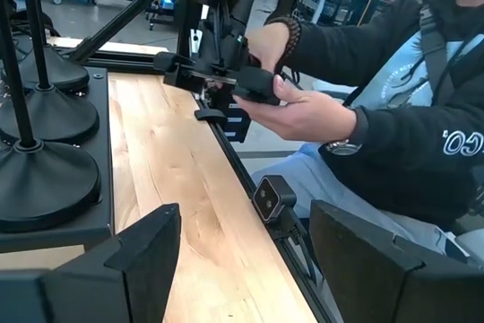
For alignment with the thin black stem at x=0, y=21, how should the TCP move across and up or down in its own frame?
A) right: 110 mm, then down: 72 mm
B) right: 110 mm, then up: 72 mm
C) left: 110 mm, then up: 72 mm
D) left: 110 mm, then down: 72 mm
C
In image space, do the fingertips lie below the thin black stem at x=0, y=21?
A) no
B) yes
B
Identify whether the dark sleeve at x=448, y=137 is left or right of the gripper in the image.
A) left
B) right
B
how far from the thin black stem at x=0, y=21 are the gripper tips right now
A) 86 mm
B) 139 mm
B
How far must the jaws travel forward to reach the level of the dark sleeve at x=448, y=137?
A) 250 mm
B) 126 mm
A
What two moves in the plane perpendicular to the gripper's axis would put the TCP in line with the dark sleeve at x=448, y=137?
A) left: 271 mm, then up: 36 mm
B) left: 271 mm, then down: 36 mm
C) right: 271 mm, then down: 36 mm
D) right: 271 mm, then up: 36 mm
C
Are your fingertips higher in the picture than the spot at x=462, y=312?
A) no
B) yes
B
